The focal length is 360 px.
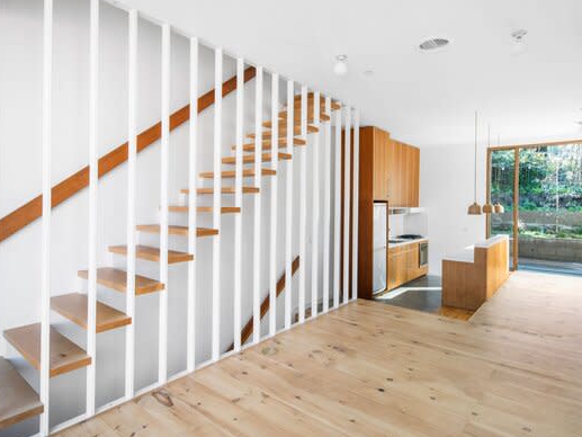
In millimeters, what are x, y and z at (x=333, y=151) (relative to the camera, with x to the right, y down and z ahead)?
(770, -1191, 6289)

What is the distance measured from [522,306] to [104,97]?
5.18 metres

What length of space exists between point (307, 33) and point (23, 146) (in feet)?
7.14

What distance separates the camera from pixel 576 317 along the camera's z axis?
4012 mm

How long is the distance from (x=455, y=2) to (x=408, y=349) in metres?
2.60

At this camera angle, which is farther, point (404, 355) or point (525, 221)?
point (525, 221)

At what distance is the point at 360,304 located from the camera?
4.30m

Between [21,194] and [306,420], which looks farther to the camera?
[21,194]

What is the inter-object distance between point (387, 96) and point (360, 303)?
250 cm

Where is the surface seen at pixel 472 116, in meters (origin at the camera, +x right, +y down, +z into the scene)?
(2.60, -1.46, 4.97)

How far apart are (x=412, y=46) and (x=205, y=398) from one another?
2.98 m

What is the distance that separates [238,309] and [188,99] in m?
2.06

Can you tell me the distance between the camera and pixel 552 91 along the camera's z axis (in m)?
3.77

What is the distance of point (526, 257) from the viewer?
6.82 m

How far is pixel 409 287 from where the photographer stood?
6.28 metres

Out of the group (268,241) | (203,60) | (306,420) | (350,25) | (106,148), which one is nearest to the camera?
(306,420)

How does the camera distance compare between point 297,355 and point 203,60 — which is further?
point 203,60

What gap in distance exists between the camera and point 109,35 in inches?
117

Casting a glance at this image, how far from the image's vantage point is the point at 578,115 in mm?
4743

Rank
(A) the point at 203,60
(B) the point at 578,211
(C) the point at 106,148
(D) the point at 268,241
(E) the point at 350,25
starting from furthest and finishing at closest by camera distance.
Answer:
(B) the point at 578,211
(D) the point at 268,241
(A) the point at 203,60
(C) the point at 106,148
(E) the point at 350,25

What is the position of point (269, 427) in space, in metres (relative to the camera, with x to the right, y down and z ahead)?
(-0.12, 1.18, 2.02)

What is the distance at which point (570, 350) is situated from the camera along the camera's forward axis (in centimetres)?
302

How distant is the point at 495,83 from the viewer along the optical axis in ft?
11.7
